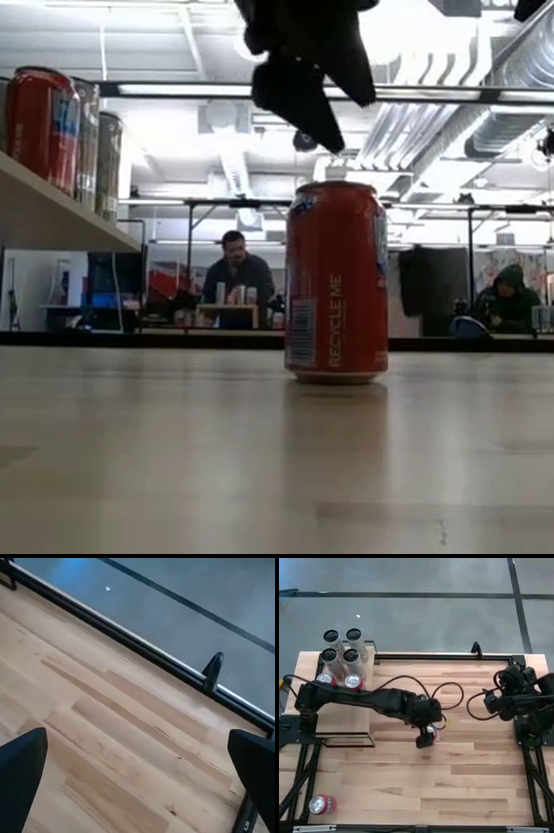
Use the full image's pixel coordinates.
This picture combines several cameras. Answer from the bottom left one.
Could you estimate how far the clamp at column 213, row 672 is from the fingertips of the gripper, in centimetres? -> 41.0 cm.
